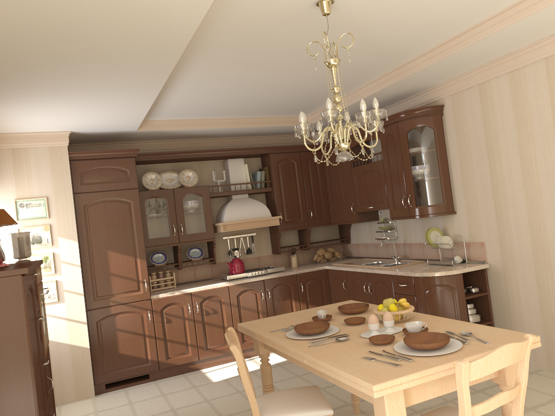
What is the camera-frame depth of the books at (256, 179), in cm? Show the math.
Edge pixels: (256, 171), (256, 188)
True span across the view ~ 20.4 cm
Span in pixels = 188 - 171 = 17 px
Focal length ~ 480 px
Distance from the camera = focal length * true span / span in pixels = 480 * 20.4 / 17 = 576.0 cm
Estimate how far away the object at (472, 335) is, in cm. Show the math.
Edge pixels: (460, 332), (488, 342)
True span across the view ~ 13.7 cm
Span in pixels = sqrt((488 - 460)**2 + (342 - 332)**2) = 30 px
Distance from the camera = focal length * true span / span in pixels = 480 * 13.7 / 30 = 219.2 cm
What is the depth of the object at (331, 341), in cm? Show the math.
Edge pixels: (309, 346), (348, 338)
True span across the view ~ 20.4 cm
Span in pixels = sqrt((348 - 309)**2 + (346 - 338)**2) = 40 px
Distance from the camera = focal length * true span / span in pixels = 480 * 20.4 / 40 = 244.8 cm
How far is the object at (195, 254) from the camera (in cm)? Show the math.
Edge pixels: (186, 253), (204, 253)
True span across the view ~ 19.9 cm
Span in pixels = 204 - 186 = 18 px
Distance from the camera = focal length * true span / span in pixels = 480 * 19.9 / 18 = 530.7 cm
